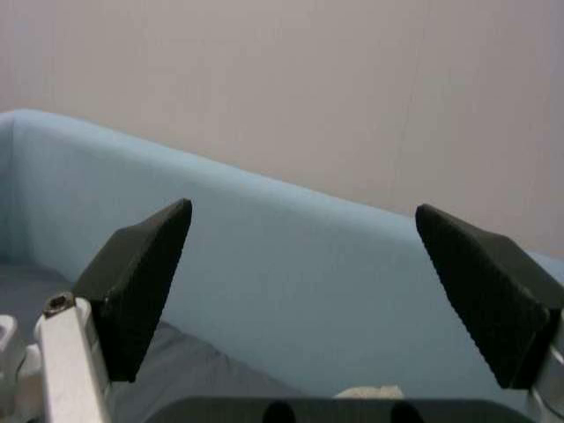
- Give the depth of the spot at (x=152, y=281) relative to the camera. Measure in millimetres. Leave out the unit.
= 90
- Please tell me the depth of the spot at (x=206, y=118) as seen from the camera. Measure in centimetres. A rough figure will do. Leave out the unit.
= 52
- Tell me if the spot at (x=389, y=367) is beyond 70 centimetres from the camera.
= no
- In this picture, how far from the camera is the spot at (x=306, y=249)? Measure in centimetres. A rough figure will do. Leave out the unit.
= 38
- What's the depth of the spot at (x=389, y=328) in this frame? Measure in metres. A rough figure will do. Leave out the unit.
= 0.36
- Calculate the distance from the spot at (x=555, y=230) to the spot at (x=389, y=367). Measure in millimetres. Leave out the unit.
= 278
